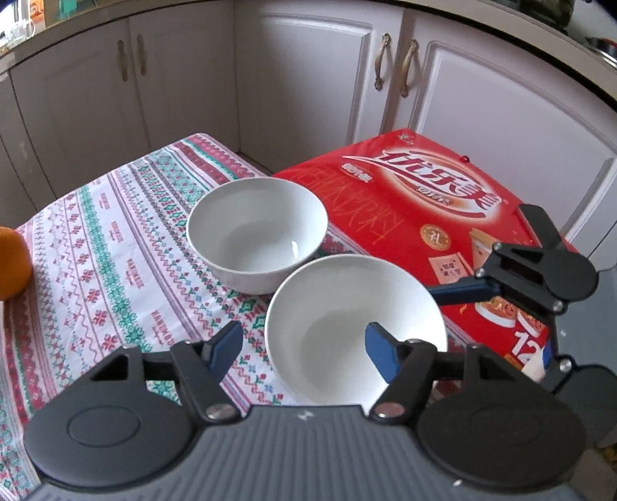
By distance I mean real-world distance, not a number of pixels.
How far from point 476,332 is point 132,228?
363 millimetres

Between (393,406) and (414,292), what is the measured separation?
0.135 m

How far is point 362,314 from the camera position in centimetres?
20.2

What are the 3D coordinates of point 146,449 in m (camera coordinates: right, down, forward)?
(-0.029, 0.035, 0.038)

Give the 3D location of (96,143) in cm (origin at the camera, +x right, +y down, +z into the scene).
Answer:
(-65.4, -36.0, 66.8)

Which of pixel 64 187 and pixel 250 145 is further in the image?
pixel 250 145

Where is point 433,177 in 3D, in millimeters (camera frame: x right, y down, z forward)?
(187, -119, 382)

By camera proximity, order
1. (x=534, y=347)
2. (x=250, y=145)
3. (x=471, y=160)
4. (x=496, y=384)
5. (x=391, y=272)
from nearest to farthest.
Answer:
(x=496, y=384) < (x=391, y=272) < (x=534, y=347) < (x=471, y=160) < (x=250, y=145)

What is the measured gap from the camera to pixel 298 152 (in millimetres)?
894

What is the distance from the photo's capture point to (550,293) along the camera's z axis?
0.125m

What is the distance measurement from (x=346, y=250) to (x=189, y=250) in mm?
145

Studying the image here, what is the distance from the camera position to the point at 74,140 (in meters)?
0.599

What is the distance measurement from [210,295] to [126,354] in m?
0.142

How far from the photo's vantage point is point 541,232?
323 millimetres

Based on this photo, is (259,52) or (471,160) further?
(259,52)

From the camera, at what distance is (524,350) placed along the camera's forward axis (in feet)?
0.724

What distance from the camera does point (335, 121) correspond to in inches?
28.08

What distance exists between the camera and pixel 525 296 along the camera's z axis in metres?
0.136

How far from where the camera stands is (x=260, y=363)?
0.639 feet

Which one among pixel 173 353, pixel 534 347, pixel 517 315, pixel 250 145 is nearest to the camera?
pixel 173 353

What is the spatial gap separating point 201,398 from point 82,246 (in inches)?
11.30

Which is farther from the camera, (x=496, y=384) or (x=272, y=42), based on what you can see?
(x=272, y=42)

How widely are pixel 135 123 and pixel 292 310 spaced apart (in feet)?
2.964
